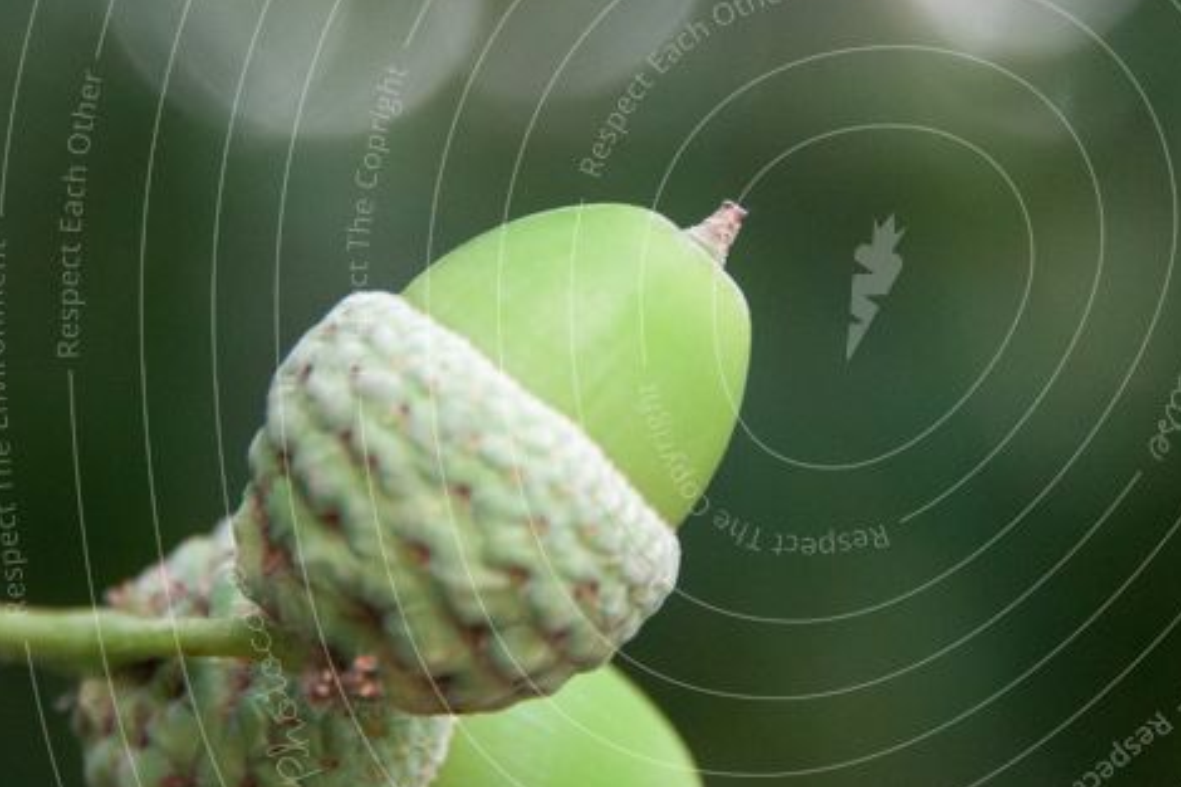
how far away is the upper acorn seen at x=498, y=456 from the camera in this shot
A) 9.4 inches B) 2.6 inches C) 4.9 inches D) 1.3 inches
C) 4.9 inches

Judging by the image, how wide do you think the upper acorn seen at x=498, y=456 is? Answer in inches.
0.7 inches.

